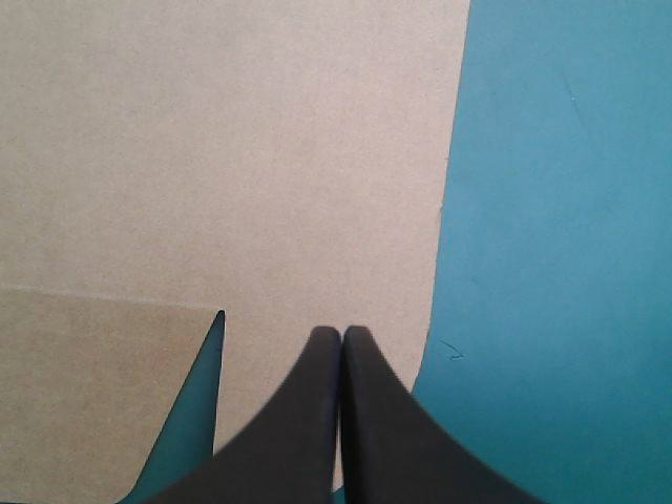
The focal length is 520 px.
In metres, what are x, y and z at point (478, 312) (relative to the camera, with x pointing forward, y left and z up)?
(0.265, -0.073, -0.043)

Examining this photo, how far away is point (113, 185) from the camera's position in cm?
23.8

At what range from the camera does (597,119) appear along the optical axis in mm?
273

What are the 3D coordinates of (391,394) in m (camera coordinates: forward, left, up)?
(0.089, -0.010, -0.028)

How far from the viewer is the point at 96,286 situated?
23.6 cm

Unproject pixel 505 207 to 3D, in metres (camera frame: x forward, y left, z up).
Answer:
(0.267, -0.087, 0.010)

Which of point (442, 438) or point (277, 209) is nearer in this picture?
point (442, 438)

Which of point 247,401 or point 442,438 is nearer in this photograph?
point 442,438

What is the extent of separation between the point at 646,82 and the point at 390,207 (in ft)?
0.505

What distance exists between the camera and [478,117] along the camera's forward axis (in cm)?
26.4

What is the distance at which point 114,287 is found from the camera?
0.780 ft

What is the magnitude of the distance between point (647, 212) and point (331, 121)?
6.89 inches

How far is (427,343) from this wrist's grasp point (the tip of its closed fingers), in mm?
148

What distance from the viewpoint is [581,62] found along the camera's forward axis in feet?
0.892

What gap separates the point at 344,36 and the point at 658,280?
0.209 metres

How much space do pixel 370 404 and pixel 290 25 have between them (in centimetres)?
20.9

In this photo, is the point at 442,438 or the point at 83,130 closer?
the point at 442,438

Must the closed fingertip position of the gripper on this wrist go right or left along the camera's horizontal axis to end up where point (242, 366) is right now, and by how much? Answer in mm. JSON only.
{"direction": "left", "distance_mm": 45}

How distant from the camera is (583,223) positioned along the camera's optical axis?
0.895 feet

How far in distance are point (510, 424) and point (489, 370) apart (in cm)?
3.0

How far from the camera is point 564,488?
0.271 metres

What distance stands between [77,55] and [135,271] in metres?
0.101

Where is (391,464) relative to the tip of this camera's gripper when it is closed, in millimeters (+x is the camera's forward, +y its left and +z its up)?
(-54, -6, 1)

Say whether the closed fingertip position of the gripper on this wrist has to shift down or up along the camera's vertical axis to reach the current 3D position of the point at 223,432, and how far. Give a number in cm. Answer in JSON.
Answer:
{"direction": "down", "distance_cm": 6.3}

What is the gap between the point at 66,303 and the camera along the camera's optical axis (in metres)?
0.233
